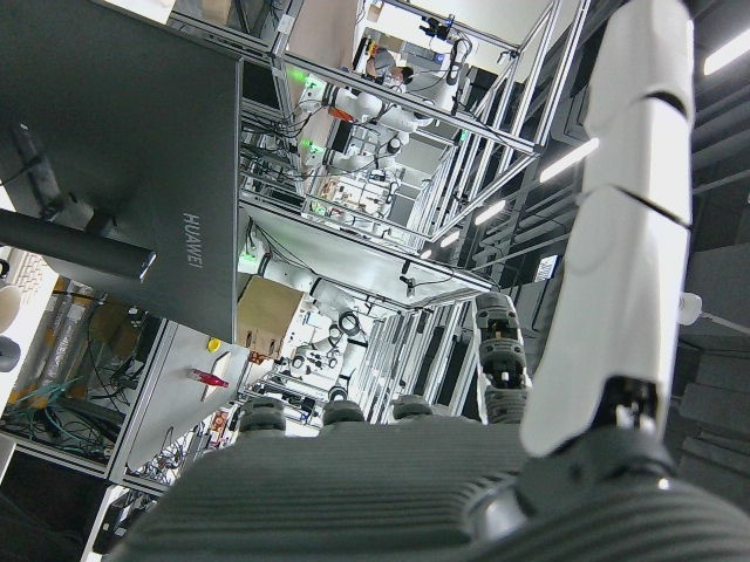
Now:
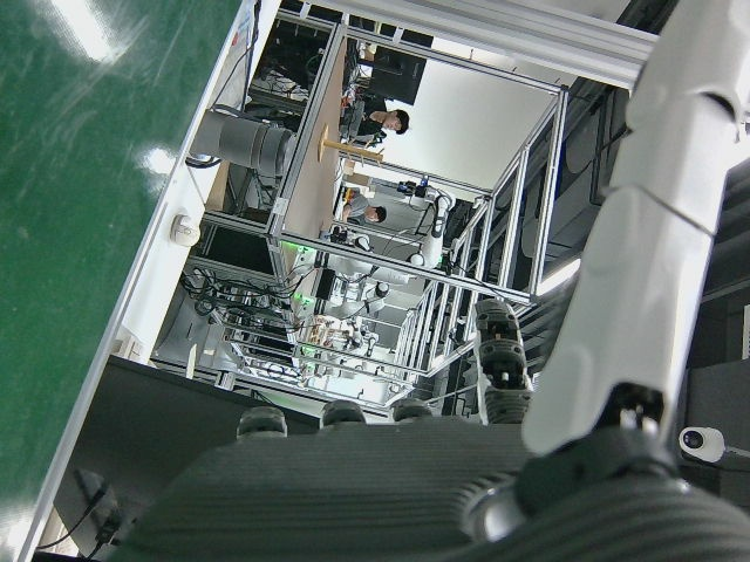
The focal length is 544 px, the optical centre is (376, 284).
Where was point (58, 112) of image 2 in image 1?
out of view
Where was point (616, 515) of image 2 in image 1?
on the gripper
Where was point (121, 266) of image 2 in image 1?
out of view
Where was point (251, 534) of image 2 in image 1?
on the gripper
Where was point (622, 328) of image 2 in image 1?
moved
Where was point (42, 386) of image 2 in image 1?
out of view
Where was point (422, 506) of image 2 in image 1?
on the gripper
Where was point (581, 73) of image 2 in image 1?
out of view
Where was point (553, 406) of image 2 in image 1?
on the gripper
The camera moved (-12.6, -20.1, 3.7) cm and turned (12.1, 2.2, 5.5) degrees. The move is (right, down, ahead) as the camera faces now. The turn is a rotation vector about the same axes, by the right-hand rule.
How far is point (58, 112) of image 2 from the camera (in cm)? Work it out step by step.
In image 1: out of view, so can't triangulate
Estimated depth: about 18.0 cm
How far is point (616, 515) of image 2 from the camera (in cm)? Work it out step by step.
In image 1: it moves with the camera, so can't triangulate
Estimated depth: about 8.4 cm
